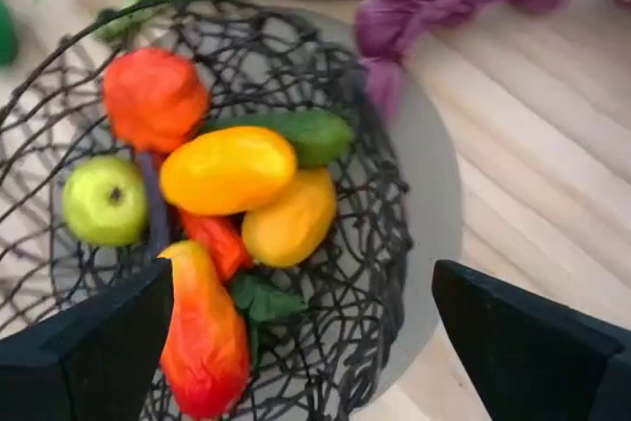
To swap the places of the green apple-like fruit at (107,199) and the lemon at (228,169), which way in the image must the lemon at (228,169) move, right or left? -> left
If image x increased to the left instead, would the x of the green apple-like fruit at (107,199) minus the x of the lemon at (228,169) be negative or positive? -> positive
